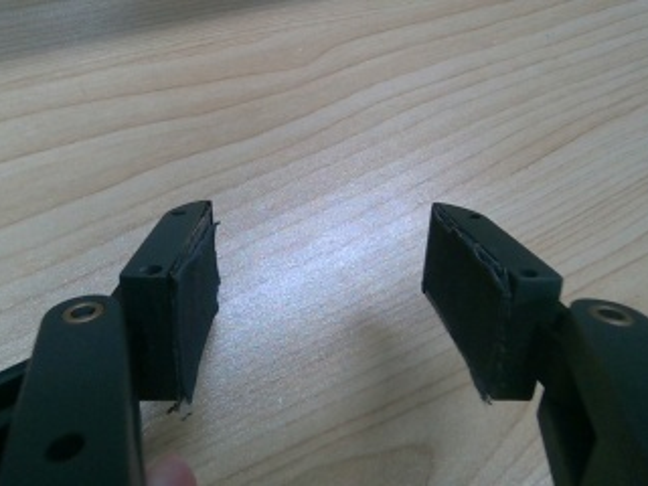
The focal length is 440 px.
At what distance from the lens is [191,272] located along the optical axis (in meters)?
0.078

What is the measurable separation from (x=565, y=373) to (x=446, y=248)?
1.31 inches

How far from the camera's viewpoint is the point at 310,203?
0.130 m

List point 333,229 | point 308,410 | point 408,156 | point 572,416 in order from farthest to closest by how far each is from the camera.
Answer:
point 408,156
point 333,229
point 308,410
point 572,416

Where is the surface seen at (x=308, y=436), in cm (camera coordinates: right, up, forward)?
(-0.4, -4.5, 10.1)

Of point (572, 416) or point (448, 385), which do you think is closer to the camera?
point (572, 416)

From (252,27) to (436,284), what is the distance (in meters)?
0.117

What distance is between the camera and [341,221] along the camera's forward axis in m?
0.130

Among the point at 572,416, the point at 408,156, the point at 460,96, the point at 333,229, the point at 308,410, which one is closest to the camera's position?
the point at 572,416

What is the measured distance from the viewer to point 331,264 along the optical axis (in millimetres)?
123

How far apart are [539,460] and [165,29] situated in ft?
0.563

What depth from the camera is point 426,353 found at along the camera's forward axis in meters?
0.118

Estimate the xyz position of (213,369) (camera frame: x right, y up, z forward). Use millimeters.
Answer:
(-26, -30, 102)

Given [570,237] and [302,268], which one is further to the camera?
[570,237]

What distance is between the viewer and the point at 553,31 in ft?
0.680

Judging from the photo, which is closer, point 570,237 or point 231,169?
point 231,169

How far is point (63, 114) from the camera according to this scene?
122 mm

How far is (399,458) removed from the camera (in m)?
0.104

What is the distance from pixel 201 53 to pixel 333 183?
6.5 cm

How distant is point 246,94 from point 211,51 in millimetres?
22

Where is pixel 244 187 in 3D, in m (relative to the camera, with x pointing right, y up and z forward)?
(-0.024, 0.016, 0.127)

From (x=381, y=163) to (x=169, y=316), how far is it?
0.310 ft

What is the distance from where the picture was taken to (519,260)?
8.0 centimetres
